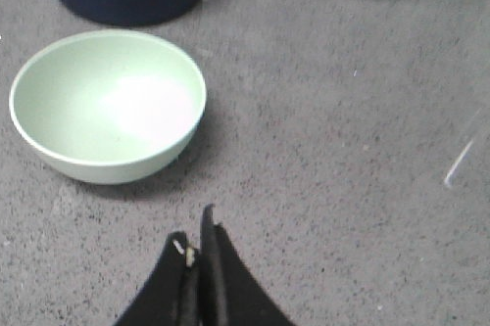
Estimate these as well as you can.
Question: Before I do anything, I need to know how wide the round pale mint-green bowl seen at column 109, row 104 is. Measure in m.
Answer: 0.130 meters wide.

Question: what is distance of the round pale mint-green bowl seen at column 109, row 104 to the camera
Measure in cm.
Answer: Close to 39.7 centimeters.

